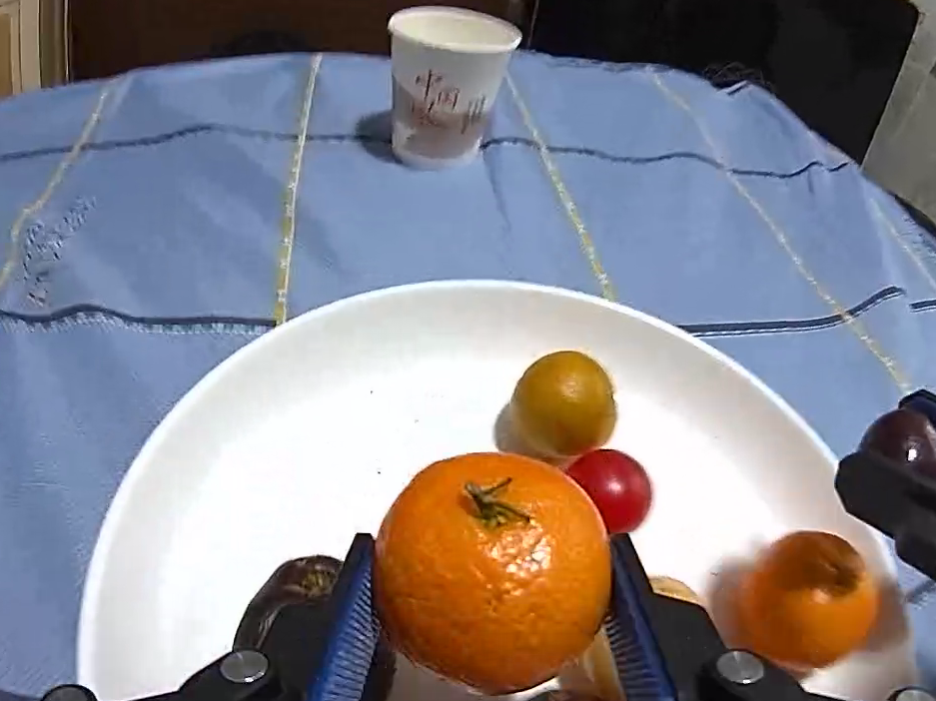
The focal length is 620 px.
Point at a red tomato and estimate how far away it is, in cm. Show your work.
Position in the image: (611, 478)
Edges: (591, 451), (642, 522)
Size in pixels = √((642 - 591)² + (522 - 451)²) = 87 px
True size ≈ 2.8 cm
Depth = focal length · true size / size in pixels = 620 · 2.8 / 87 = 20.0 cm
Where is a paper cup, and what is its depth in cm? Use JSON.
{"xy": [451, 54], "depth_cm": 28.0}
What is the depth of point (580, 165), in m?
0.376
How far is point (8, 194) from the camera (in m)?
0.267
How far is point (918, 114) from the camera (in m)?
1.204
